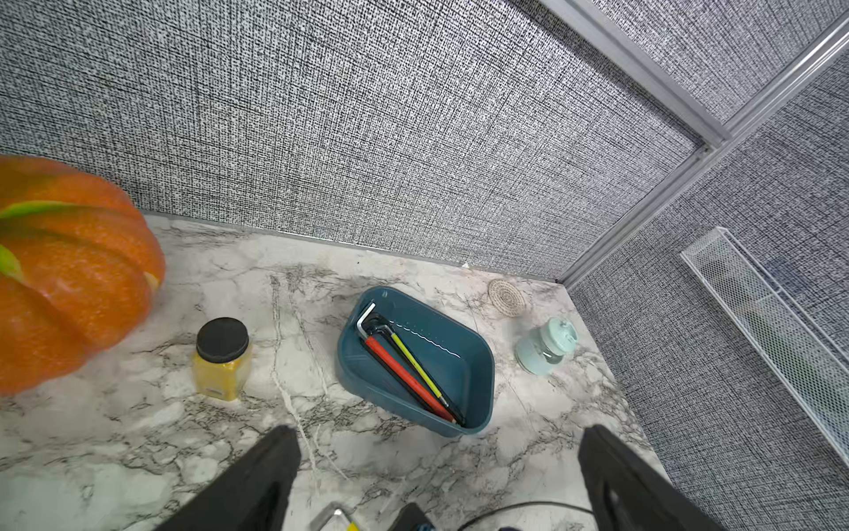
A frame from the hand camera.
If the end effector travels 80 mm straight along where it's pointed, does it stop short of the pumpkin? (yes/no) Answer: yes
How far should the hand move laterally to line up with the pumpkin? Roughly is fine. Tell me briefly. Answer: 309 mm left.
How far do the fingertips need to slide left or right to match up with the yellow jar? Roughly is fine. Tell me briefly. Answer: About 205 mm left, I think.
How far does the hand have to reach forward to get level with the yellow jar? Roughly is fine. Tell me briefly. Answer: Roughly 160 mm ahead of the tips.
